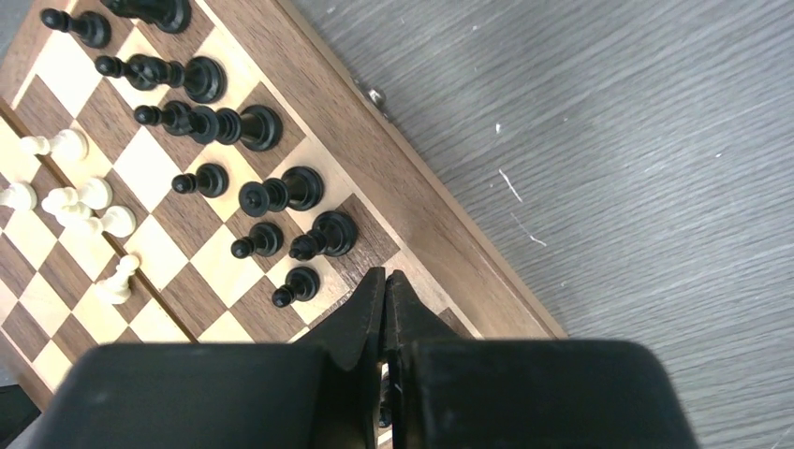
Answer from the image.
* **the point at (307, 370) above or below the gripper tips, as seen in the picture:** Below
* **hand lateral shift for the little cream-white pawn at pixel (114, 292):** Left by 0.134 m
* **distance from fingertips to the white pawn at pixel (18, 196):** 0.210 m
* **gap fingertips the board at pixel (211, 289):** 0.100 m
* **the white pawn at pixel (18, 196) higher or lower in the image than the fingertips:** Higher
